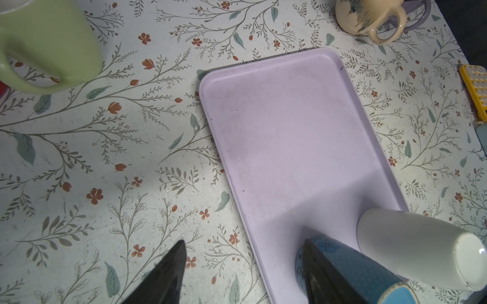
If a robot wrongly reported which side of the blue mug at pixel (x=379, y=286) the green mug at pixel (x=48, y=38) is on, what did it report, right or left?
right
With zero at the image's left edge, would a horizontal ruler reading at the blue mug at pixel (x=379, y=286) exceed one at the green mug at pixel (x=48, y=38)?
yes
